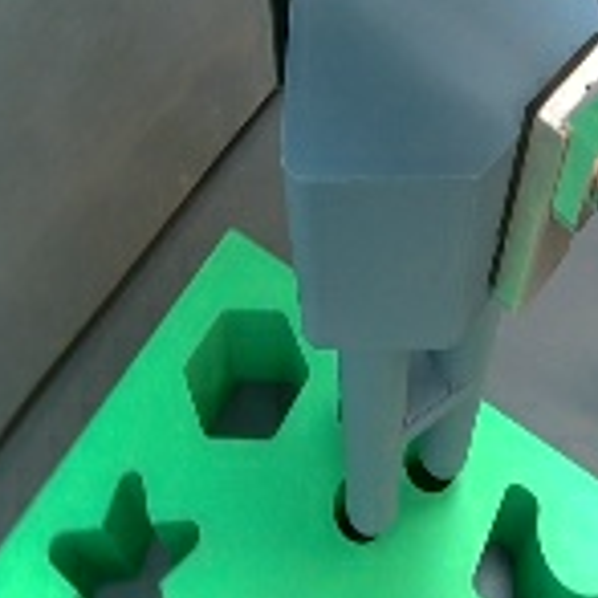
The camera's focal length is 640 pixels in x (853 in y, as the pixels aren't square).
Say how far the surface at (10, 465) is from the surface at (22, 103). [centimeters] About 13.1 cm.
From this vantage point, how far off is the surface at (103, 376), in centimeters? About 34.2 cm.
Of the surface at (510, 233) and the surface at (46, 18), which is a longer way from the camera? The surface at (46, 18).
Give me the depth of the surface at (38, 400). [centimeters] About 33.9 cm.
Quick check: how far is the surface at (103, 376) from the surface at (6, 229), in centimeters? About 7.3 cm.
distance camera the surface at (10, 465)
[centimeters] About 32.4 cm.
